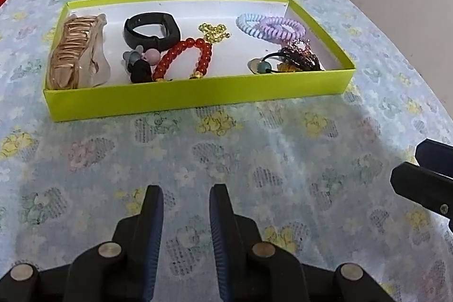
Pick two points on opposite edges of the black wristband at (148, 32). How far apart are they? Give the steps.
True size ≈ 5.6 cm
Edges: (123, 32), (180, 32)
Apparent size = 180 - 123 = 57 px
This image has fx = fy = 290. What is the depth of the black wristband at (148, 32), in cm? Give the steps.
Depth = focal length * true size / apparent size = 290 * 5.6 / 57 = 28.5 cm
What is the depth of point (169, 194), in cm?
18.6
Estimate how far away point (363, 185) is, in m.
0.197
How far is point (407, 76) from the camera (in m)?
0.311
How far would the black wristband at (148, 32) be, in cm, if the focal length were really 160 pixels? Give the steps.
Depth = focal length * true size / apparent size = 160 * 5.6 / 57 = 15.7 cm
